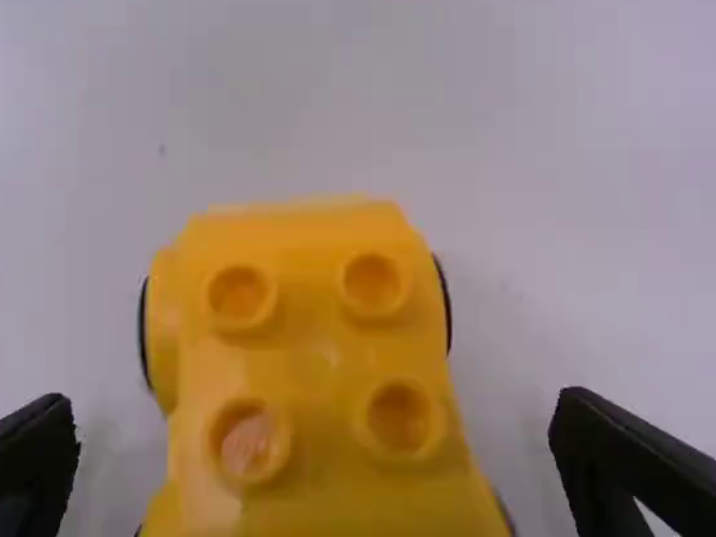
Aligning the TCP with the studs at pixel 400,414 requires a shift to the right.
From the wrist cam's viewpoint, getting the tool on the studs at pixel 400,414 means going up.
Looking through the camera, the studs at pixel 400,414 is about 6.0 centimeters away.
